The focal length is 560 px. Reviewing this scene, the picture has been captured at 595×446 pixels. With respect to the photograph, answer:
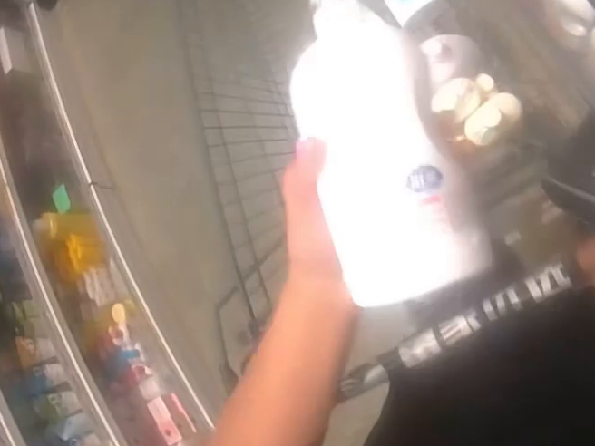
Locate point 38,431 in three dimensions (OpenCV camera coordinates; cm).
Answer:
(-60.7, 45.8, 110.5)

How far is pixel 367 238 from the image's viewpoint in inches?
13.70

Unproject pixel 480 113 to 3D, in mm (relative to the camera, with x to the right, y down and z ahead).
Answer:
(273, -167, 799)

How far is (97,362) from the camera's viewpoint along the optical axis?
4.537 ft

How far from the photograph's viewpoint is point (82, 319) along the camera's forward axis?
1.427 meters

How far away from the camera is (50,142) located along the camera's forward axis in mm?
1639

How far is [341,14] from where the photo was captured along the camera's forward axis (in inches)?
14.15

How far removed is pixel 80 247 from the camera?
1.532m

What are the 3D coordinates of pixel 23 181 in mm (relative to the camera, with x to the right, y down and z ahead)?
(-811, -114, 1490)

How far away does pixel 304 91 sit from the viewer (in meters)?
0.364

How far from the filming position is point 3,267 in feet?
4.104

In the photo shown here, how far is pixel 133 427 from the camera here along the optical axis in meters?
1.388
